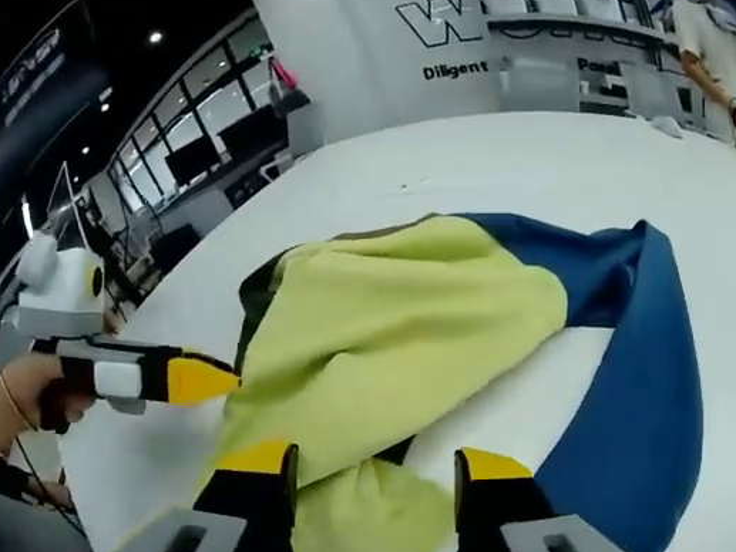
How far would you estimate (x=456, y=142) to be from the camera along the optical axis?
562 mm

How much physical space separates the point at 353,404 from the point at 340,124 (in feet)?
8.939

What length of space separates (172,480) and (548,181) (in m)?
0.501

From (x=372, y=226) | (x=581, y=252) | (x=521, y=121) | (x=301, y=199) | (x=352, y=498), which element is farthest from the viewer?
(x=521, y=121)

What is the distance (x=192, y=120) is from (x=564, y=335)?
477.0cm

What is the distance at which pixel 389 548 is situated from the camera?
3.73 inches

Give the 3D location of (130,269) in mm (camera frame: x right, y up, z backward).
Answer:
(-3103, 192, -3033)

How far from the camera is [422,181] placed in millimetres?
430

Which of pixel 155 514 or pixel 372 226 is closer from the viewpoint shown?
pixel 155 514

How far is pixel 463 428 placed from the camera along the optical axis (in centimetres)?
13.6

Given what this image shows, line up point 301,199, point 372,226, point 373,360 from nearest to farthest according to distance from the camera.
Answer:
1. point 373,360
2. point 372,226
3. point 301,199

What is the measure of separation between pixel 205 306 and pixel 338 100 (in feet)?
8.258

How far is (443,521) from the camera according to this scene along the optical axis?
9.9cm

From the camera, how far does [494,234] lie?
0.235m

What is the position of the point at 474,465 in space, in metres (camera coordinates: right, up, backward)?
(0.036, -0.062, -0.080)

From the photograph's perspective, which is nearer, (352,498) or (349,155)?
(352,498)

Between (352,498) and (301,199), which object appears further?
(301,199)

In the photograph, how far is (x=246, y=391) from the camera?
16.9 cm

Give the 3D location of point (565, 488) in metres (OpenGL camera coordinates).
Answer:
(0.093, -0.094, -0.089)

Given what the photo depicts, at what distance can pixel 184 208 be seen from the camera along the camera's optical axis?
203.3 cm

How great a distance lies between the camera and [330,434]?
0.134 m

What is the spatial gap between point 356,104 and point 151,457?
8.925 feet

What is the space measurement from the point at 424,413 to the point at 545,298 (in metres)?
0.105
